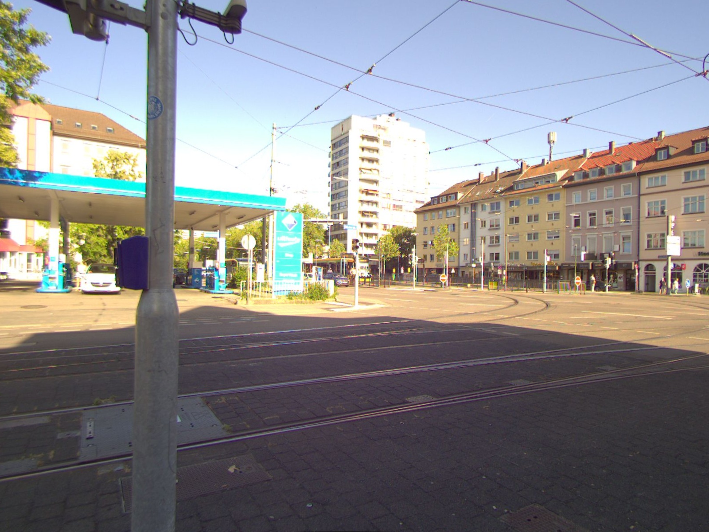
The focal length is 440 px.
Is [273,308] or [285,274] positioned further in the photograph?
[285,274]

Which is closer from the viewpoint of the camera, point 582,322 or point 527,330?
point 527,330

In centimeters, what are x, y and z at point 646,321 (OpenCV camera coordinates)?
(847, 154, 1280)

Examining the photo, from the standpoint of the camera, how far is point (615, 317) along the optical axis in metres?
13.9

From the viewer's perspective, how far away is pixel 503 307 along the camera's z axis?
16.7m

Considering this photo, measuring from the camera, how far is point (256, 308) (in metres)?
15.8

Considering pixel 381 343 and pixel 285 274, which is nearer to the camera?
pixel 381 343

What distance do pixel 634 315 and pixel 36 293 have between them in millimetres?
22696

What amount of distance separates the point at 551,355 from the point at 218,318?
8980 millimetres

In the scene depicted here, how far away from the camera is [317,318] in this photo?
12.2 m

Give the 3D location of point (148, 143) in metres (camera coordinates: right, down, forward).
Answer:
(-0.74, -0.42, 1.55)

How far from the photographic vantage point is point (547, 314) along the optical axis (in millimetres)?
14303

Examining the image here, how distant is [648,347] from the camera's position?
27.8 feet

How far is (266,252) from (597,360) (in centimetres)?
2748

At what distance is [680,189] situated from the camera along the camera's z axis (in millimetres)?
51459

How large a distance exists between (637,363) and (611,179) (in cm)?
6063

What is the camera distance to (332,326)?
413 inches

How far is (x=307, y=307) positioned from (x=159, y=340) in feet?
29.4

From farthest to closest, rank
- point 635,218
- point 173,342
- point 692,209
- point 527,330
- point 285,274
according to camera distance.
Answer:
1. point 635,218
2. point 692,209
3. point 285,274
4. point 527,330
5. point 173,342

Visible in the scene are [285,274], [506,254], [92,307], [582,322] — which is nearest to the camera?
[582,322]

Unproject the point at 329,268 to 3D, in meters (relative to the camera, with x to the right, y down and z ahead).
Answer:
(-3.29, 0.30, 55.95)

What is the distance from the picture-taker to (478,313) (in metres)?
14.3

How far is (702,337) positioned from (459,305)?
29.1 feet
